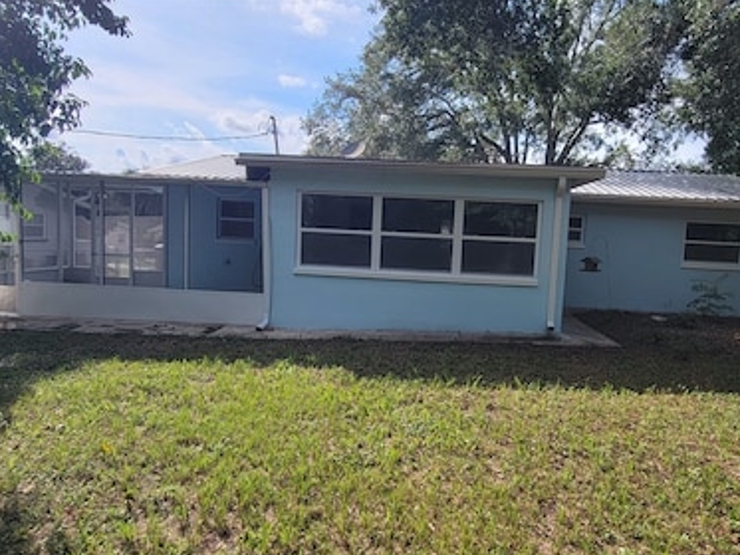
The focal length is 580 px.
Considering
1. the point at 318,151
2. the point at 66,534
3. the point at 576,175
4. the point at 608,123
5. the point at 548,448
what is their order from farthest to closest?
the point at 318,151 → the point at 608,123 → the point at 576,175 → the point at 548,448 → the point at 66,534

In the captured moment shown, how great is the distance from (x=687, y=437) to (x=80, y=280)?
11.0m

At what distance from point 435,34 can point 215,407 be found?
586 inches

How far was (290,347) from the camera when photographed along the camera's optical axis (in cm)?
790

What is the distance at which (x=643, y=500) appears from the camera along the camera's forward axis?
137 inches

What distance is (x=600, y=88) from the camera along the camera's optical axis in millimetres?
17168

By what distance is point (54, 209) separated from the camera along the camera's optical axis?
11485 mm

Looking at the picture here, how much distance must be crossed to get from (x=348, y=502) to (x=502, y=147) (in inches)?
771

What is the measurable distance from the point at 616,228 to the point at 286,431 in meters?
9.53

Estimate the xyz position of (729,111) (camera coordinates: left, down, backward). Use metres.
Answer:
(-8.89, -4.10, -13.43)

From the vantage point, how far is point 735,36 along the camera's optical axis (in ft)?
35.5

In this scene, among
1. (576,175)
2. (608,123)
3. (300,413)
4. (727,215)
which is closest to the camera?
(300,413)

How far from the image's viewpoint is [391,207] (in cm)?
879

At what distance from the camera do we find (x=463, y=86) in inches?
766

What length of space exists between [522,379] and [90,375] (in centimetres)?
462

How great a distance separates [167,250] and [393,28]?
10018mm

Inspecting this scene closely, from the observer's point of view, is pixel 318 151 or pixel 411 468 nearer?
pixel 411 468

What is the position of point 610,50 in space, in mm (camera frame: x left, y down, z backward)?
(-7463, -7037, -17201)

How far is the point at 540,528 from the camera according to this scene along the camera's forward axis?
325 cm

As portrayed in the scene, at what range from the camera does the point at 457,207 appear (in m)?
8.58

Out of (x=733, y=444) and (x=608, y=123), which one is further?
(x=608, y=123)

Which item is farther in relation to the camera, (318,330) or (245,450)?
(318,330)

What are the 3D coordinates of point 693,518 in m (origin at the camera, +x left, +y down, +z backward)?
(-1.95, 1.45, -3.29)
